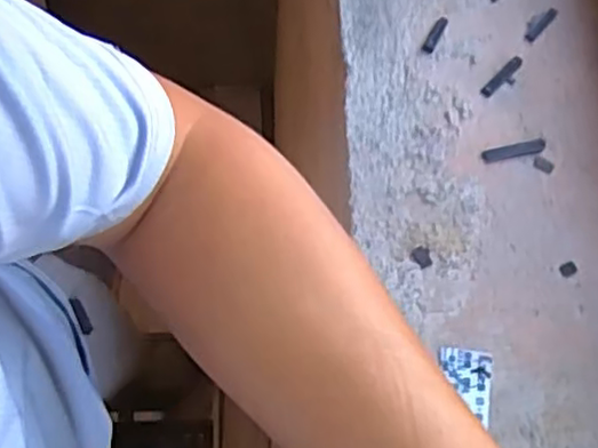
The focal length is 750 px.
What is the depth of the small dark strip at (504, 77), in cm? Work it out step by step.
Edge pixels: (522, 58), (483, 97)
True size: about 4.0 cm
Size in pixels = sqrt((522 - 483)^2 + (97 - 58)^2) = 55 px
Distance = focal length * true size / size in pixels = 750 * 4.0 / 55 = 54.5 cm
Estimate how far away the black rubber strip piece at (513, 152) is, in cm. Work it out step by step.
Edge pixels: (481, 158), (546, 145)
True size: about 4.6 cm
Size in pixels = sqrt((546 - 481)^2 + (158 - 145)^2) = 66 px
Distance = focal length * true size / size in pixels = 750 * 4.6 / 66 = 52.3 cm
